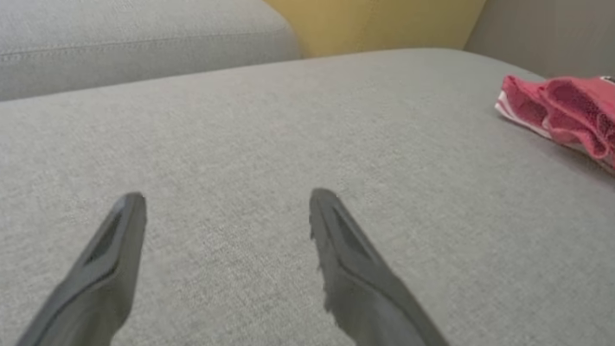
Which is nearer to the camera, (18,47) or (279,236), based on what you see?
(279,236)

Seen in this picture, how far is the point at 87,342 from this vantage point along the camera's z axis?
6.6cm

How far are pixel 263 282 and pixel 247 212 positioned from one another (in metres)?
0.040

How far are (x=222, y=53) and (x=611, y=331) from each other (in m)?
0.470

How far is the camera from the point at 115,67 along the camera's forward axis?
0.448m

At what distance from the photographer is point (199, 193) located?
0.644ft

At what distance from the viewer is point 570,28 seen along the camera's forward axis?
2.394 ft

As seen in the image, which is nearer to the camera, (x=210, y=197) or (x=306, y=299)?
(x=306, y=299)

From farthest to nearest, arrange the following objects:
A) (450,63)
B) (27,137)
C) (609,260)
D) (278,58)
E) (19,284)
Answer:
(278,58) → (450,63) → (609,260) → (27,137) → (19,284)

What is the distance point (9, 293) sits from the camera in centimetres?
13.0

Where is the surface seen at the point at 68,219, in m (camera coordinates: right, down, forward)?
(-0.100, 0.020, 0.163)

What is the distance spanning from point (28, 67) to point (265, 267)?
376mm

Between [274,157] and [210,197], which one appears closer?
[210,197]

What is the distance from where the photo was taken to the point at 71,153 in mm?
202

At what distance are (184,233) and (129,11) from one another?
41.2cm

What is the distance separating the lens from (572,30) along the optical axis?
729mm

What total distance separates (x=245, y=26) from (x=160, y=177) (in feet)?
1.384

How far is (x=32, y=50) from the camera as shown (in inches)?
15.46

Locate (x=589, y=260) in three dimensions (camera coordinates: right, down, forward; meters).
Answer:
(0.138, 0.043, 0.234)

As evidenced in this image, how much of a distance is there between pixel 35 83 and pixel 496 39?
74.4cm

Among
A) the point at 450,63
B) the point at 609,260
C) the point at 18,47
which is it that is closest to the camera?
the point at 609,260

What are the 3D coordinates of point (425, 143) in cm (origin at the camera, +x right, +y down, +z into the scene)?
(7.4, -1.9, 29.2)

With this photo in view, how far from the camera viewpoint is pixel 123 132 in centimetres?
22.9
